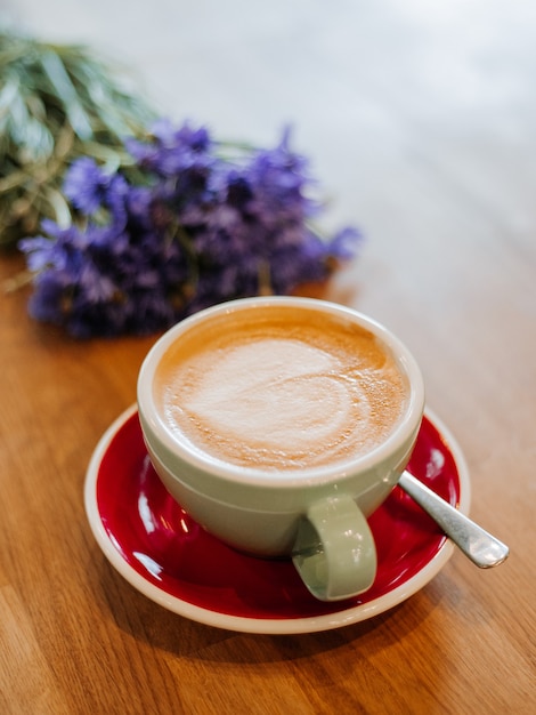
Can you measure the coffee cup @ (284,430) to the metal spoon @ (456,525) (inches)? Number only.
3.0
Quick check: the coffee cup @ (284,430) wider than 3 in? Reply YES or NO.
YES
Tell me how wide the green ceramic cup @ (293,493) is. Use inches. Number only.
3.8
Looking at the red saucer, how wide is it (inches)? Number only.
5.4
